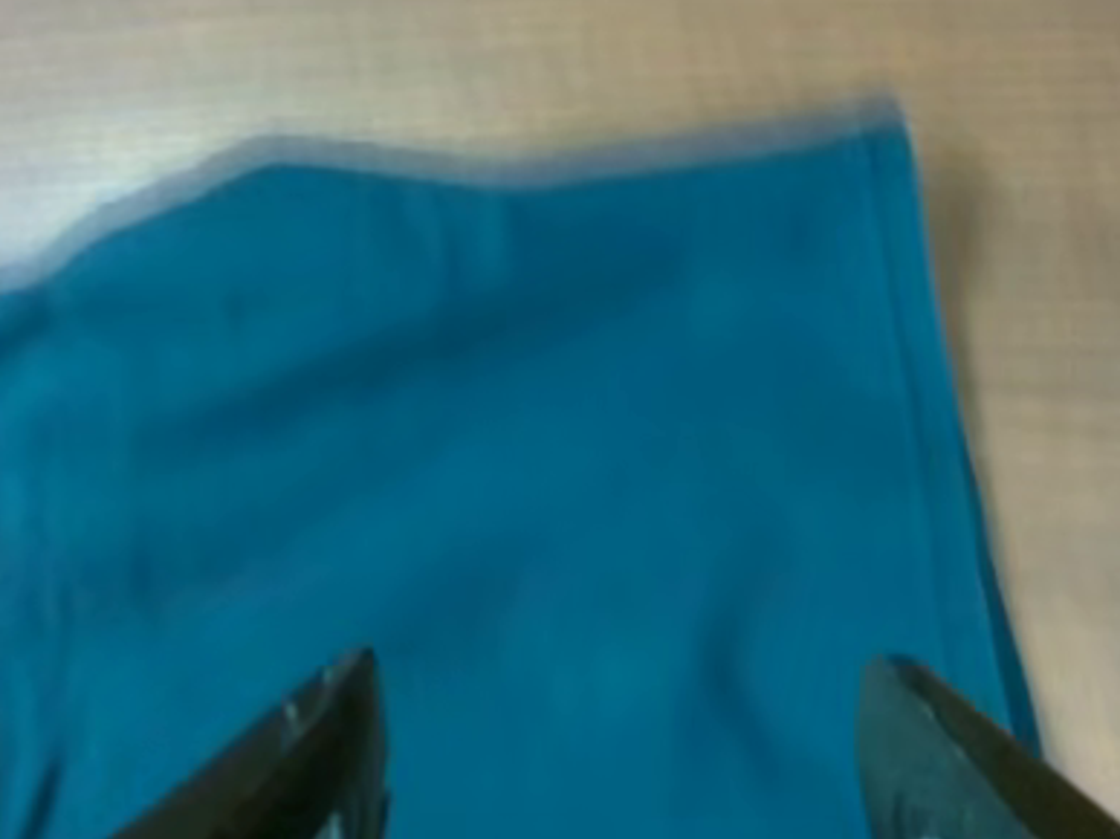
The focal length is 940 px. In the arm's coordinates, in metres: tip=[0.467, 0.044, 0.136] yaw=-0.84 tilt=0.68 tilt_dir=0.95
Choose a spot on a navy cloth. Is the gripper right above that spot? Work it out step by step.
Navy cloth: at (519, 435)
Spot straight below the gripper: (746, 624)
Offset right in the image ≈ -0.060 m
Offset up in the image ≈ 0.048 m
Image right, in the arm's axes = (cos(yaw), sin(yaw)) = (cos(-0.84), sin(-0.84)) = (0.667, -0.745)
Image up, in the arm's axes = (-sin(yaw), cos(yaw)) = (0.745, 0.667)
Move = offset right × image right + offset up × image up = -0.060 × (0.667, -0.745) + 0.048 × (0.745, 0.667) = (-0.004, 0.077) m
New position = tip + move = (0.467, 0.044) + (-0.004, 0.077) = (0.463, 0.121) m
Length of the move = √((-0.004)² + 0.077²) = 0.077 m
Lined up (within 0.02 m)? 0.077 ≥ 0.02, so no
